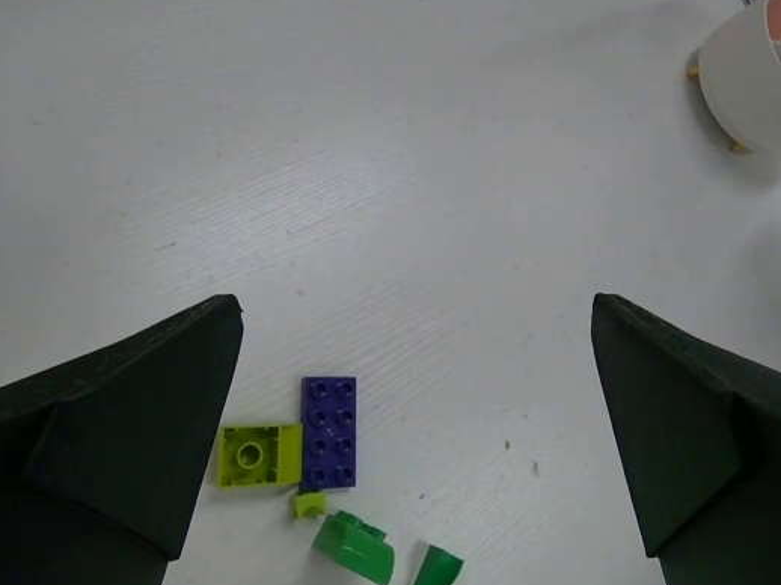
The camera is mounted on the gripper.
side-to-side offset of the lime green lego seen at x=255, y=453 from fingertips 92 mm left.
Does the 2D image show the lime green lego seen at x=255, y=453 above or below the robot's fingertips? Below.
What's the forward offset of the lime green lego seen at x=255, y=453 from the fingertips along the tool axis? 30 mm forward.
